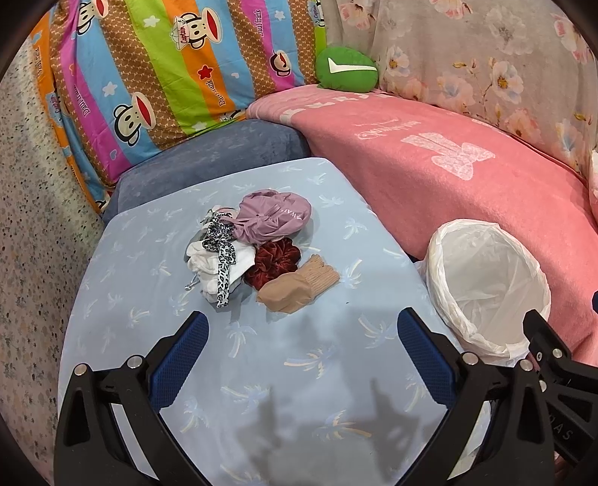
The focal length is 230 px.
Prompt: Which is further into the scene, the spot at (281, 90) or the spot at (355, 150)?
Response: Measured from the camera, the farther of the spot at (281, 90) and the spot at (355, 150) is the spot at (281, 90).

Prompt: Distance from camera: which is greater, the spot at (194, 171) or the spot at (339, 368)?
Response: Between the spot at (194, 171) and the spot at (339, 368), the greater distance from the camera belongs to the spot at (194, 171).

Prompt: depth of the spot at (352, 181)
Use cm.
Response: Seen from the camera, the spot at (352, 181) lies at a depth of 64.2 cm.

